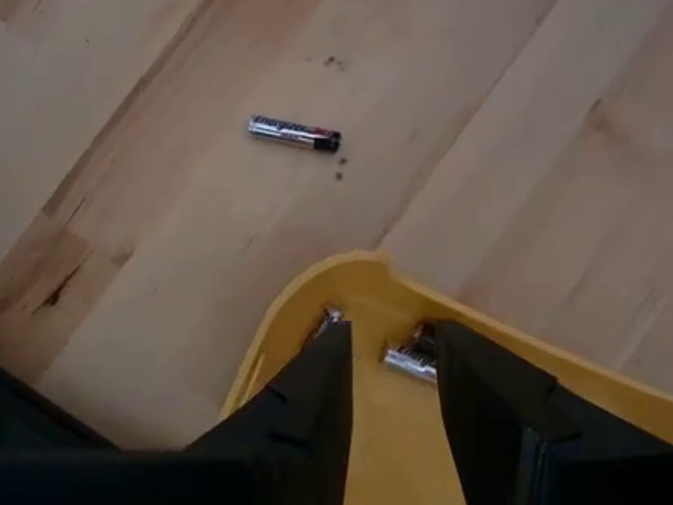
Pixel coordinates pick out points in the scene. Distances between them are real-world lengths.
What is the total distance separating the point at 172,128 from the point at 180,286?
75 mm

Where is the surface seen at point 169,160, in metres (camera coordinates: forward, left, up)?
(0.235, 0.079, 0.043)

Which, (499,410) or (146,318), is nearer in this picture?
(499,410)

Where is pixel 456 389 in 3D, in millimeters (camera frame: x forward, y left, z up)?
(89, -22, -25)

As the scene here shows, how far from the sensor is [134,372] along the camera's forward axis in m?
0.23

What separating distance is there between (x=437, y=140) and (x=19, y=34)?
0.664 feet

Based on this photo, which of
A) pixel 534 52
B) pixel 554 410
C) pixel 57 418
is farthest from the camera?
pixel 534 52

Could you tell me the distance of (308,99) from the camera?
9.43 inches

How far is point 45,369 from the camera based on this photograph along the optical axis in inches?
9.15

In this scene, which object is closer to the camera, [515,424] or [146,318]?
[515,424]

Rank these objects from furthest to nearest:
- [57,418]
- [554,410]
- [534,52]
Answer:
1. [534,52]
2. [57,418]
3. [554,410]

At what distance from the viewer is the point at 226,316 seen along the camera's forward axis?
238 millimetres

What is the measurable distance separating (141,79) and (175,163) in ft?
0.14

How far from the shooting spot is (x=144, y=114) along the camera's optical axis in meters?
0.23

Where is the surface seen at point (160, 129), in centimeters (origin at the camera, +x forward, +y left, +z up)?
(23.5, 8.3, 5.8)

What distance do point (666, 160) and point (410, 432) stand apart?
191 mm

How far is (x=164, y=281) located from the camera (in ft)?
0.77

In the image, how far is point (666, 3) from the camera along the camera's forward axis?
25.1 centimetres

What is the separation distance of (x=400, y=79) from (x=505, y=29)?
0.06 m

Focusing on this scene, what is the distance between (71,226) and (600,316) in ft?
0.86

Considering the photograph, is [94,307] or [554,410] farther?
[94,307]

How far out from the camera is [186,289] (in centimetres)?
23.7

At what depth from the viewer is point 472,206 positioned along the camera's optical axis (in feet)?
0.81
